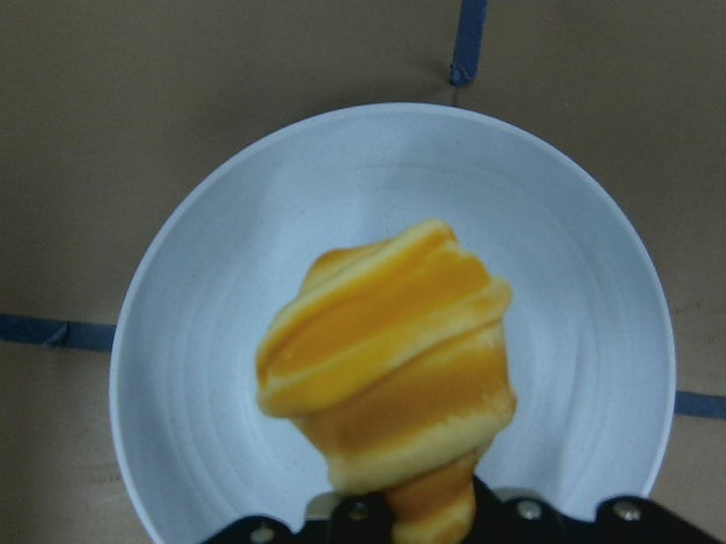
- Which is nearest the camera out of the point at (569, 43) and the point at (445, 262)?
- The point at (445, 262).
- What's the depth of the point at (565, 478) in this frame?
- About 21.5 centimeters.
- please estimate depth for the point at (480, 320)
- About 11.3 centimeters.
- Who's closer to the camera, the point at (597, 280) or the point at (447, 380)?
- The point at (447, 380).
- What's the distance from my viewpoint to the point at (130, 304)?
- About 17.9 centimeters.
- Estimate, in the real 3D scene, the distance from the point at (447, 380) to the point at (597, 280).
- About 12.1 centimeters.
